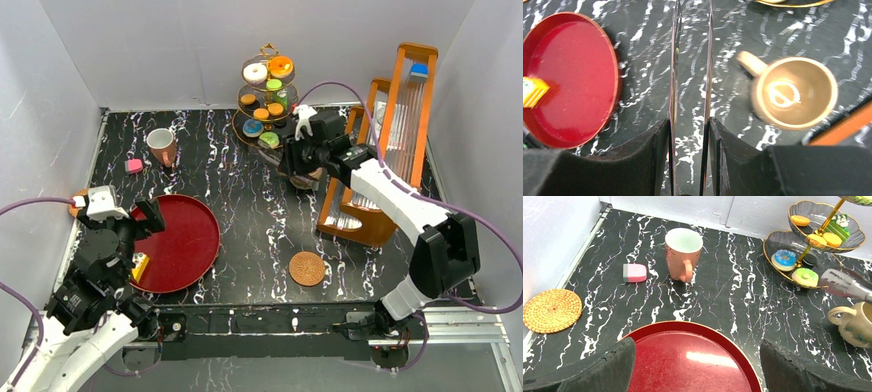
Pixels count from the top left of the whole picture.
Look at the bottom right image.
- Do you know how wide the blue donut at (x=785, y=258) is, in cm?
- Just about 7cm.
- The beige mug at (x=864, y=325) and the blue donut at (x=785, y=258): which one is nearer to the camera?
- The beige mug sits closer.
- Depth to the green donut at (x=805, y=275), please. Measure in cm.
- Maybe 56cm.
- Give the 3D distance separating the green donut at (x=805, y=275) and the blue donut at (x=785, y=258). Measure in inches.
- Estimated: 3in.
